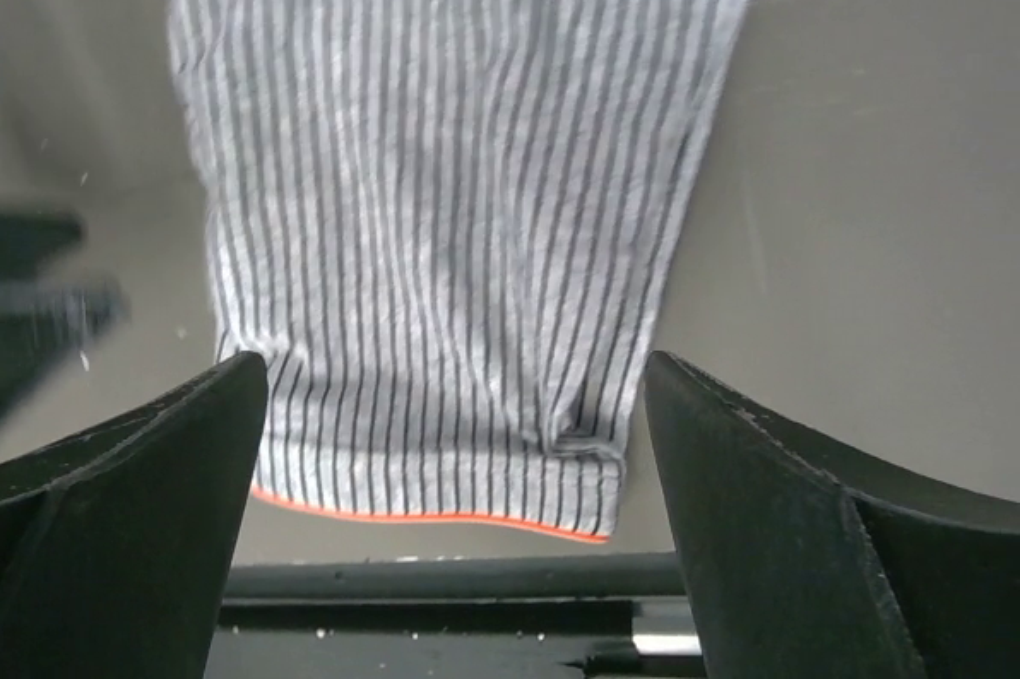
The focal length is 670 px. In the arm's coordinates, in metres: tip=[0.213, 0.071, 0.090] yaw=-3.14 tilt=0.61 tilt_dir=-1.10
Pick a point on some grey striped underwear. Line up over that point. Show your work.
Grey striped underwear: at (450, 64)
Going straight down, the gripper lands at: (523, 271)
Offset right in the picture ≈ -0.027 m
Offset up in the picture ≈ 0.061 m
Picture right, in the arm's axes = (cos(yaw), sin(yaw)) = (cos(-3.14), sin(-3.14)) = (-1.000, -0.002)
Picture up, in the arm's axes = (-sin(yaw), cos(yaw)) = (0.002, -1.000)
Move = offset right · picture right + offset up · picture up = -0.027 · (-1.000, -0.002) + 0.061 · (0.002, -1.000) = (0.027, -0.061) m
Target = tip + move = (0.213, 0.071) + (0.027, -0.061) = (0.240, 0.010) m
Distance to move = √(0.027² + (-0.061)²) = 0.067 m
Lined up to begin with (within 0.02 m)? 0.067 ≥ 0.02, so no
